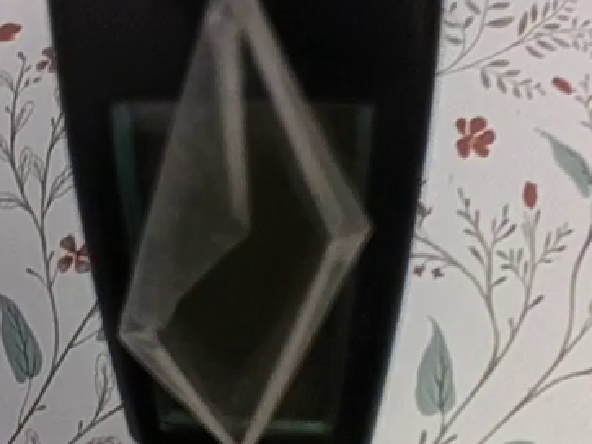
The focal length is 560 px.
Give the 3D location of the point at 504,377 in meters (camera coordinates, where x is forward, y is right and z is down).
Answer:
(0.177, 0.072, 0.053)

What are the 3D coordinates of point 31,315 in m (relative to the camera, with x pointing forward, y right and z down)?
(0.172, -0.089, 0.032)

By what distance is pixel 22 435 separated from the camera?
0.164 m

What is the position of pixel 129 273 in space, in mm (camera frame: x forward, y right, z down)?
(46, -14, 4)

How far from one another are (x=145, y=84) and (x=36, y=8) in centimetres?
19.5

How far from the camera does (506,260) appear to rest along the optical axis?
185mm

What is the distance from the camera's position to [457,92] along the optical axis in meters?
0.196

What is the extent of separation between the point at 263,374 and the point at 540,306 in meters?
0.159

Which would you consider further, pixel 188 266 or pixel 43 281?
pixel 43 281

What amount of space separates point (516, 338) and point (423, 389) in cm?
3.7

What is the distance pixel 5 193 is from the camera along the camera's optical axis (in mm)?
179

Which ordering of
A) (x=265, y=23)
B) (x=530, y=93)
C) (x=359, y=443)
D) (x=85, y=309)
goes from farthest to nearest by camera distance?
(x=530, y=93), (x=85, y=309), (x=359, y=443), (x=265, y=23)

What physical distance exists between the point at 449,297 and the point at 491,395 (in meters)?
0.037

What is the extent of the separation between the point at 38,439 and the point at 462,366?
0.475ft

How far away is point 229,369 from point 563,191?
177 mm

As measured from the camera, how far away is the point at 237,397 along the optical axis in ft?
0.173

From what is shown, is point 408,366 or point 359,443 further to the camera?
point 408,366

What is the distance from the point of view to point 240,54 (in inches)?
1.51

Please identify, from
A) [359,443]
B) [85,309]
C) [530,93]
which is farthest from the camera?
[530,93]

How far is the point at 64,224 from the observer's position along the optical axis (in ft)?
0.586

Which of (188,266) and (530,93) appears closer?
(188,266)

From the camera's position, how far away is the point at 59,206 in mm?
180

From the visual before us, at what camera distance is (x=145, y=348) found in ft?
0.164
